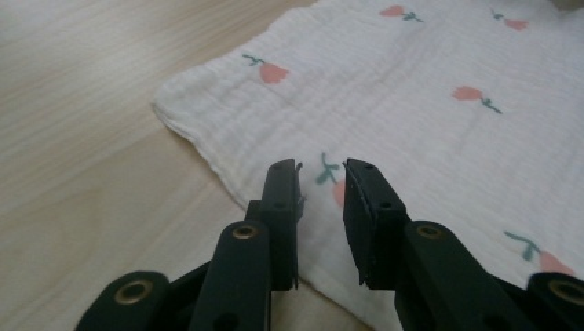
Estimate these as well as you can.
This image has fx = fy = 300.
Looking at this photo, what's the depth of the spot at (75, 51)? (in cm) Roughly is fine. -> 16
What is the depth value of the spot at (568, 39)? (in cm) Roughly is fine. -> 21
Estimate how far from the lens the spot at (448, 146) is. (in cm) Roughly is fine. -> 15
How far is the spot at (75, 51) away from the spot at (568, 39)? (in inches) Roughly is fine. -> 12
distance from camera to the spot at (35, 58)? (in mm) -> 156
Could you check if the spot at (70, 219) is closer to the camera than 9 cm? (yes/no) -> No
